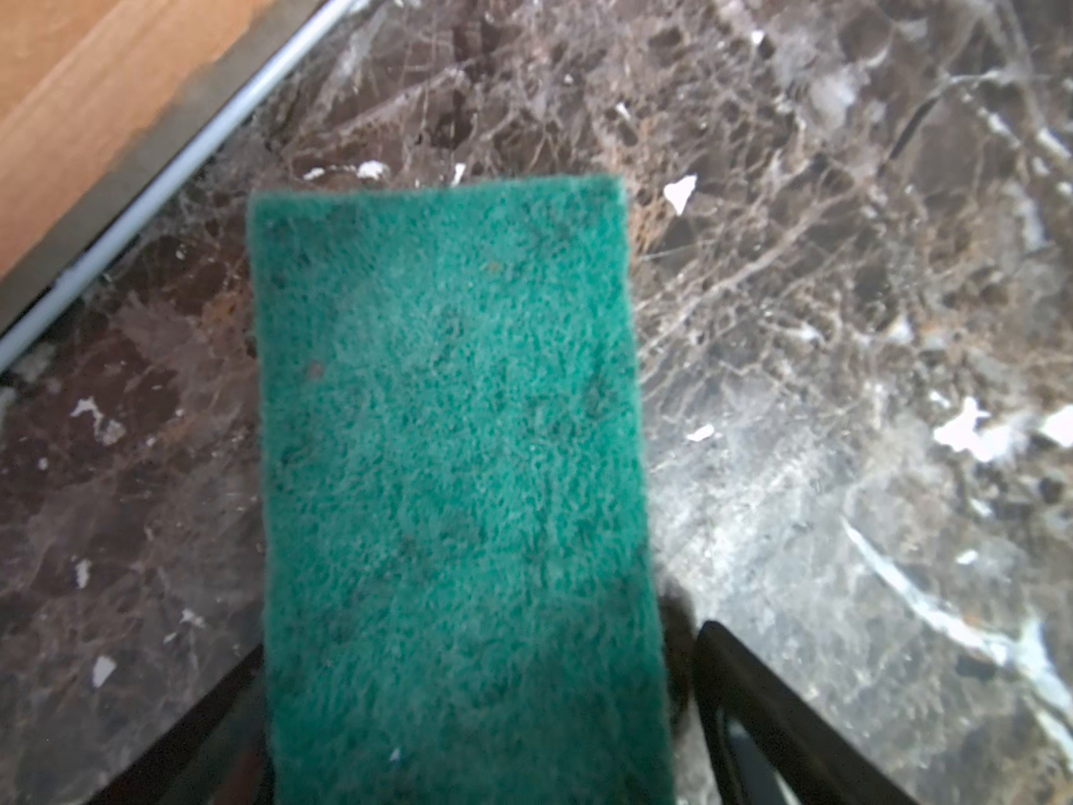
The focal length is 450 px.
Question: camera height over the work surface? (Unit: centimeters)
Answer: 10.1 cm

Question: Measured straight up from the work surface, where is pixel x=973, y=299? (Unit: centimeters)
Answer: 0.0 cm

